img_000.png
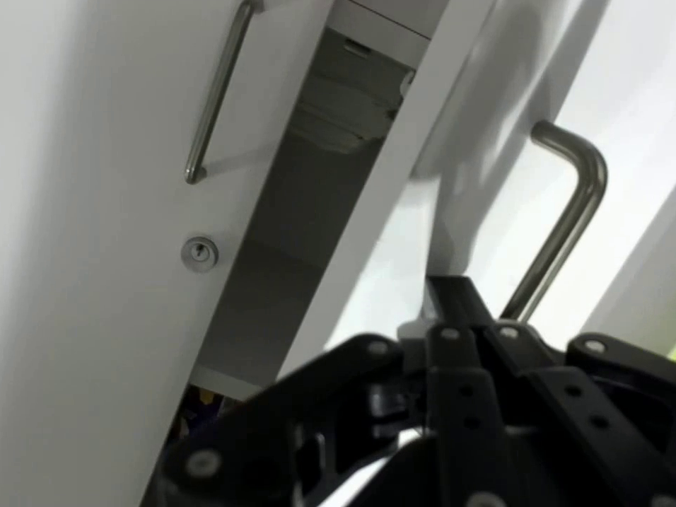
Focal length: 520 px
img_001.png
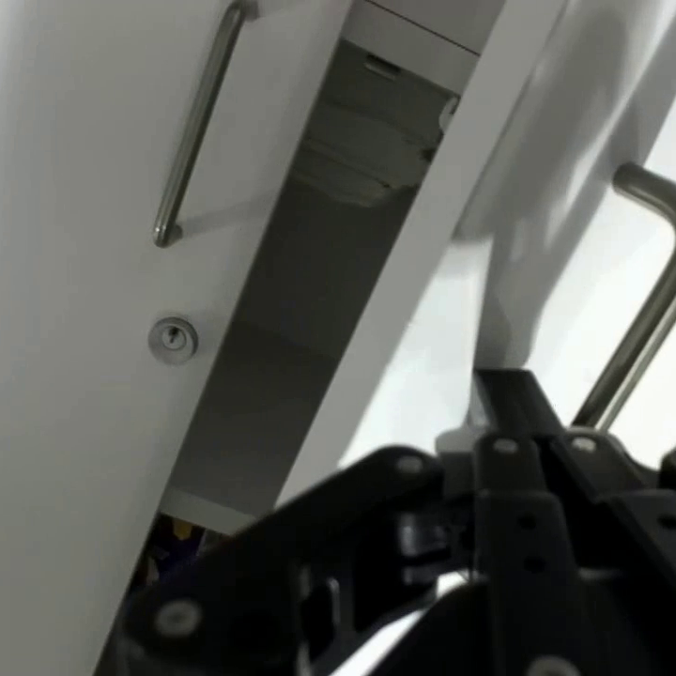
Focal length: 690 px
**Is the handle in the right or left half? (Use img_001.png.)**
Right.

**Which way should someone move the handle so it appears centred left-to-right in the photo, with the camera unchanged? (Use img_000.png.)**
Left.

